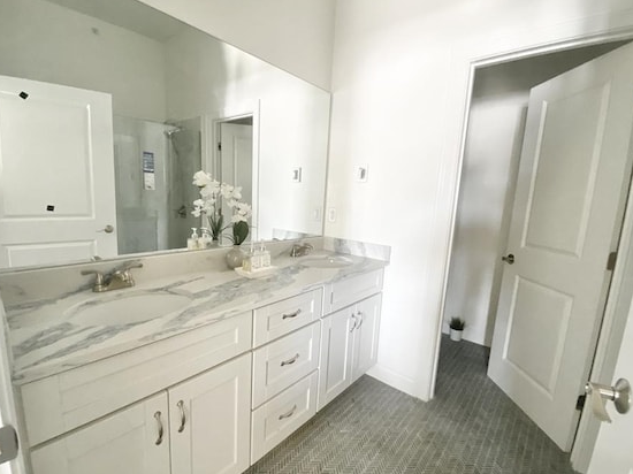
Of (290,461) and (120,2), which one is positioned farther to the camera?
(290,461)

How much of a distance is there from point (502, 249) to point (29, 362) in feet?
10.1

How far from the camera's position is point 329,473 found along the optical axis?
139cm

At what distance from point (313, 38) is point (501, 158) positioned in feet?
5.99

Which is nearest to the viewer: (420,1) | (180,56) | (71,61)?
(71,61)

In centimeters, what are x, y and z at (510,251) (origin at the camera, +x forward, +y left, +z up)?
(213, -130, -10)

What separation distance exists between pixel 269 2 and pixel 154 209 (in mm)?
1324

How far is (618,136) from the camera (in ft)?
4.82

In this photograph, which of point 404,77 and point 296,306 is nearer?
point 296,306

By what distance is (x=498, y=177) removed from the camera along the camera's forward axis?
2.71m

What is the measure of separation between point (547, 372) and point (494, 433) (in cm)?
46

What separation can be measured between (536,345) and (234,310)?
5.95 ft

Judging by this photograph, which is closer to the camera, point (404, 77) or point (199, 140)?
point (199, 140)

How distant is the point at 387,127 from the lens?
1998 millimetres

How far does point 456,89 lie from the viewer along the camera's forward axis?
5.76ft

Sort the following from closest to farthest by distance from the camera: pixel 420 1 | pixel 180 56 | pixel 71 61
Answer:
1. pixel 71 61
2. pixel 180 56
3. pixel 420 1

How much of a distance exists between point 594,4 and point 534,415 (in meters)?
2.10

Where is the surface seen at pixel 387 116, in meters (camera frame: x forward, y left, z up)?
(2.00, -0.44, 0.77)

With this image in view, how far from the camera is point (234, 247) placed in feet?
5.42

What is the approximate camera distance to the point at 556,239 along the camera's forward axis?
177 centimetres

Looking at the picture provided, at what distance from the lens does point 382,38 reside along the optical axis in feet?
6.52

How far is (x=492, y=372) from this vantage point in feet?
7.38

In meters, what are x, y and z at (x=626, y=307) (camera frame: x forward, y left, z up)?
(1.38, -1.33, -0.31)
